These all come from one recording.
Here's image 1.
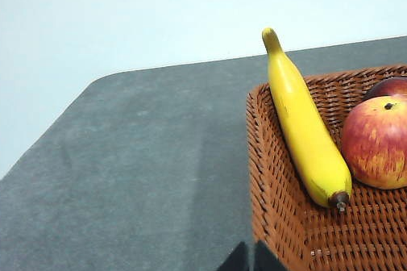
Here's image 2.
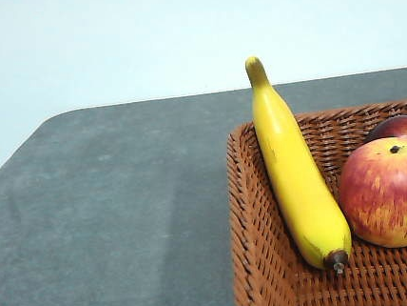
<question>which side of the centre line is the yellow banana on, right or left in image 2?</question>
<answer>Right.</answer>
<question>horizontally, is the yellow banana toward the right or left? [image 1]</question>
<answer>Right.</answer>
